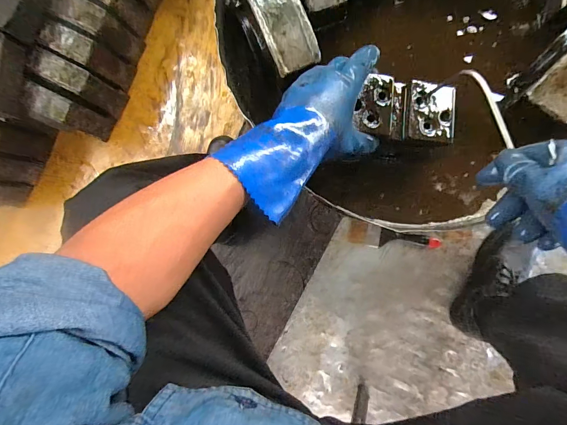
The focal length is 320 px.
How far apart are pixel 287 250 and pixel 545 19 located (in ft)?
2.067

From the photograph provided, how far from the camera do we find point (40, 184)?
92.7 centimetres

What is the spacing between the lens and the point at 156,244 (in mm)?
261

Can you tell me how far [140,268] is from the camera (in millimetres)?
254

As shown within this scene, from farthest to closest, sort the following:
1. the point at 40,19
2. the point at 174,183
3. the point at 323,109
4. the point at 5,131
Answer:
the point at 5,131 → the point at 40,19 → the point at 323,109 → the point at 174,183

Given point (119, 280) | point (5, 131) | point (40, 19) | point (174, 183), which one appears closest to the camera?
point (119, 280)

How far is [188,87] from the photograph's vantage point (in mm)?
883

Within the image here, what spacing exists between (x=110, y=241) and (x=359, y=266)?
625 mm

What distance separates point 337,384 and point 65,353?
0.748 meters

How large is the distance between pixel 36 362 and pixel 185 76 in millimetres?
847

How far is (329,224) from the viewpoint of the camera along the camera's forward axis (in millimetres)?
795

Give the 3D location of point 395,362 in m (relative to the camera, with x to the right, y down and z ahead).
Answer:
(0.270, 0.361, 0.780)

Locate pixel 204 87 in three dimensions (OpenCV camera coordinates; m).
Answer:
(-0.216, -0.344, 0.883)

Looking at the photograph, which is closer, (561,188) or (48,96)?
(561,188)

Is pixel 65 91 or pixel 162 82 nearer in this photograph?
pixel 65 91

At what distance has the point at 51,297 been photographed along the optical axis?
20.4cm

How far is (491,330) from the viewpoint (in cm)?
60.4

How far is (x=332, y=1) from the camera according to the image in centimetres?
43.4

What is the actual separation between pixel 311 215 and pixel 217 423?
1.978 ft

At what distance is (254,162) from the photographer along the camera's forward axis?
30.4 centimetres

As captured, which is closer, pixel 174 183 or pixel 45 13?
pixel 174 183

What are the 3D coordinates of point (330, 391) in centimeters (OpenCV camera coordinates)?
(11.8, 44.3, 80.4)

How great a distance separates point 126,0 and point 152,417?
0.937m
